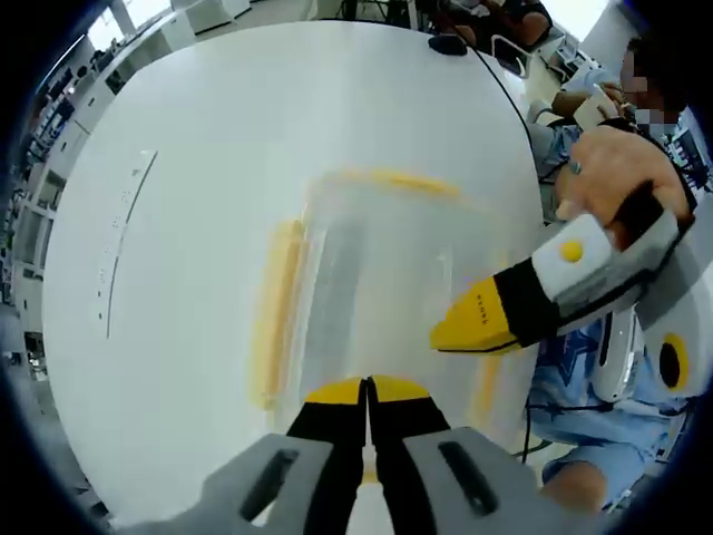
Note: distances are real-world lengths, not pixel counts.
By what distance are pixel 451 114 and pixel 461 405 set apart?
0.360 m

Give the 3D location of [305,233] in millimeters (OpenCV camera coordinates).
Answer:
(-54, -31, 219)

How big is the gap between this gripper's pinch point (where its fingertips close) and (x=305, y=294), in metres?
0.100

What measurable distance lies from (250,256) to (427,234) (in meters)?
0.175

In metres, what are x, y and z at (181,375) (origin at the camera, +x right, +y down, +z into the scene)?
(-0.202, 0.121, 0.183)

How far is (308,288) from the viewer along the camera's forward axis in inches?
8.24

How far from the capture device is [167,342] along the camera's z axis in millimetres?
188

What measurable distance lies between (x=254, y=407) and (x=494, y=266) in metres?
0.285

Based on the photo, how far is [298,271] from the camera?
21.2cm

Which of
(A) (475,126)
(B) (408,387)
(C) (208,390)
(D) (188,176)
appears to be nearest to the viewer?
(B) (408,387)

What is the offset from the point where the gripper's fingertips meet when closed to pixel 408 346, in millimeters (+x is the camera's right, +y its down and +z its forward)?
(45, 22, 79)

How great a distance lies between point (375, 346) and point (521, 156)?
32.4 cm

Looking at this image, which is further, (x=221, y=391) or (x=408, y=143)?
(x=408, y=143)

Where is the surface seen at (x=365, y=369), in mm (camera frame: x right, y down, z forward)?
(4, 93, 198)

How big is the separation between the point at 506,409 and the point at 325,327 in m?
0.224

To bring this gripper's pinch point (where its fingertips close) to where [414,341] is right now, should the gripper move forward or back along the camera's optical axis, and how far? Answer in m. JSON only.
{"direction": "forward", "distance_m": 0.080}

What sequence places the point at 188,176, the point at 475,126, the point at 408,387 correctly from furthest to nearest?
the point at 475,126
the point at 188,176
the point at 408,387

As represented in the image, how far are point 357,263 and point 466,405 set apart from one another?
184 mm

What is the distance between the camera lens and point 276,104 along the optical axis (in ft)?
0.825

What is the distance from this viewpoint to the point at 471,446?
4.4 centimetres

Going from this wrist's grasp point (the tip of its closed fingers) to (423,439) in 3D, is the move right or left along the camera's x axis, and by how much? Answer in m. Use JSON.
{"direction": "right", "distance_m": 0.020}

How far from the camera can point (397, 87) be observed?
26.7 cm

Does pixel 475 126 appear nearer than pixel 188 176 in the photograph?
No

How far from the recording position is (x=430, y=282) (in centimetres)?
21.6

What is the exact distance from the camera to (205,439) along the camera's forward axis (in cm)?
16.9

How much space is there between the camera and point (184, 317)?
19.6 cm
